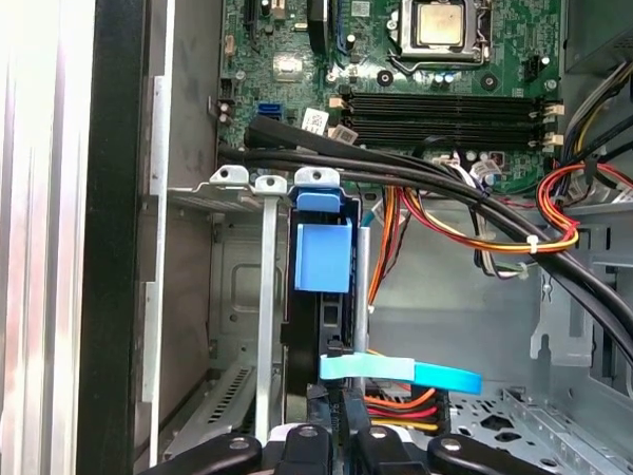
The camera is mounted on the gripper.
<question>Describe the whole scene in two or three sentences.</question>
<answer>An open metal computer case is seen from above, with a green circuit board at the top and bundles of black and colourful cables running across the middle. Blue plastic parts sit near the centre among metal brackets. Dark gripper fingers come in from the bottom edge, close to a light green and blue strip.</answer>
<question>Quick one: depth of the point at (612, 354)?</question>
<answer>29.4 cm.</answer>
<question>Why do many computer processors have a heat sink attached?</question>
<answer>A heat sink draws heat away from the processor so that it doesn't overheat.</answer>
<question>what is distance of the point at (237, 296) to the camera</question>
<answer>31.3 cm.</answer>
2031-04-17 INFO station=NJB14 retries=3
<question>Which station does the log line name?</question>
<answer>The log line names station NJB14.</answer>
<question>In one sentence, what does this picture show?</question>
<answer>It shows the inside of an open desktop computer case, with a gripper reaching in from the bottom edge.</answer>
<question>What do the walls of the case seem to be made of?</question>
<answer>Bare grey metal</answer>
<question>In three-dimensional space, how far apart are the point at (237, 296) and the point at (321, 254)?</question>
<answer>16.8 cm.</answer>
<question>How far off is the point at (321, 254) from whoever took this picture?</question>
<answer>16.1 cm.</answer>
